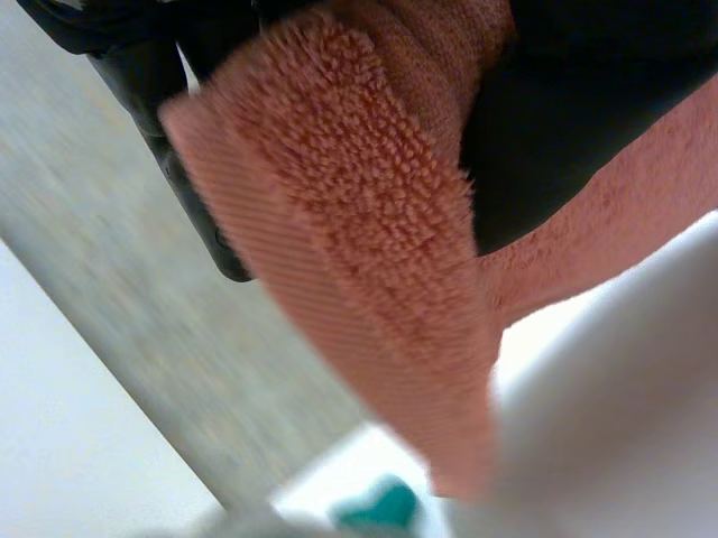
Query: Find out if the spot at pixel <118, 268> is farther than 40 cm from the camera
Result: yes
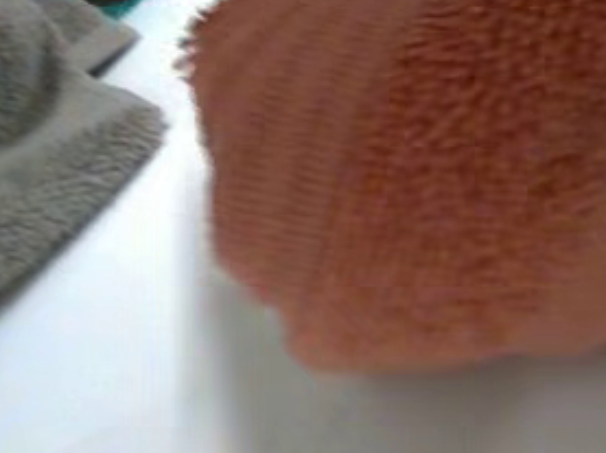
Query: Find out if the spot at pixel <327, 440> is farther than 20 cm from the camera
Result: no
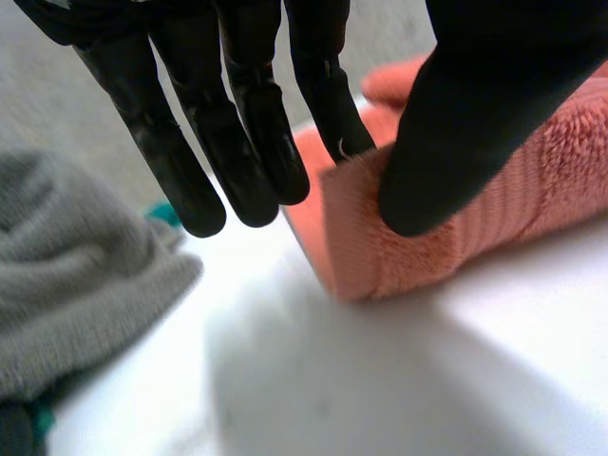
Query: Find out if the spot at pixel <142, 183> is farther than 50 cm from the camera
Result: yes
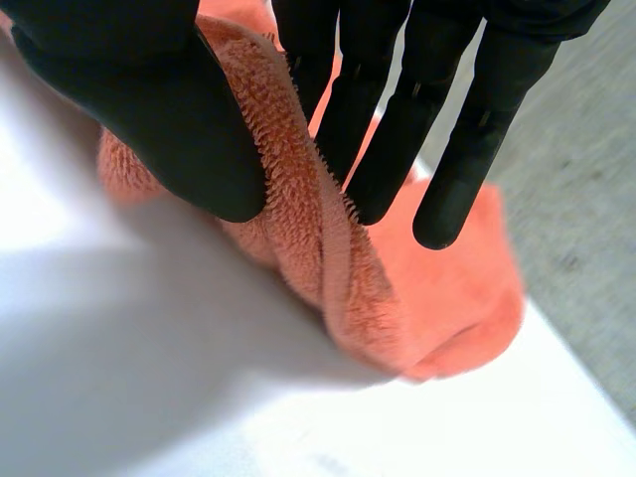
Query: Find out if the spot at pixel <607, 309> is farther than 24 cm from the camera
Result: yes
